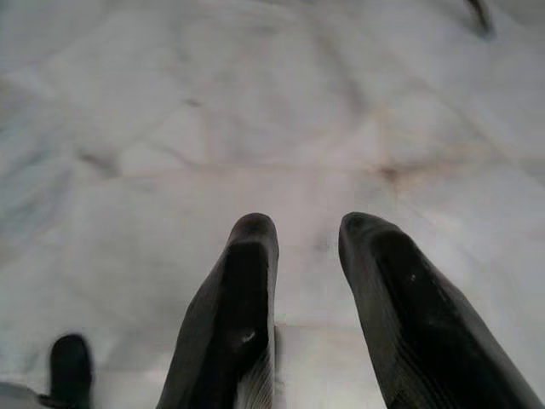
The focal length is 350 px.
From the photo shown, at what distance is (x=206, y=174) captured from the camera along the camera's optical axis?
31.89 inches

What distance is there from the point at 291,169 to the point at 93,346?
21.78 inches

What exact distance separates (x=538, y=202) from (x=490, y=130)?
20.4 centimetres

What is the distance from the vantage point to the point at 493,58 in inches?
34.69

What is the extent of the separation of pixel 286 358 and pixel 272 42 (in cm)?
74.0

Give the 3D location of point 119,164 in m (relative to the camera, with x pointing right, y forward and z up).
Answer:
(-0.367, 0.824, 0.090)

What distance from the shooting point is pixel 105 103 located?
849 mm

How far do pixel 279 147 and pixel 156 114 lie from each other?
31.3 centimetres

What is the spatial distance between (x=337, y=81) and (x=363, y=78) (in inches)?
2.57

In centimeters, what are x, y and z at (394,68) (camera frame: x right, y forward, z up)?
(30.9, 86.7, 33.8)

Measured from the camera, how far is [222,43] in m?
0.875

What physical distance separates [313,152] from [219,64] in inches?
12.89

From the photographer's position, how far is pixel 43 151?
836mm

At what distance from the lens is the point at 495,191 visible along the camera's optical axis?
817mm

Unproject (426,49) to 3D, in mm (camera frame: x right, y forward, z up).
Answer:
(396, 881, 393)

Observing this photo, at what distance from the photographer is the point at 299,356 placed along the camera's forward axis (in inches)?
25.48

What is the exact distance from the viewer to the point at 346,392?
633 millimetres

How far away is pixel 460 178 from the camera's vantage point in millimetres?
814
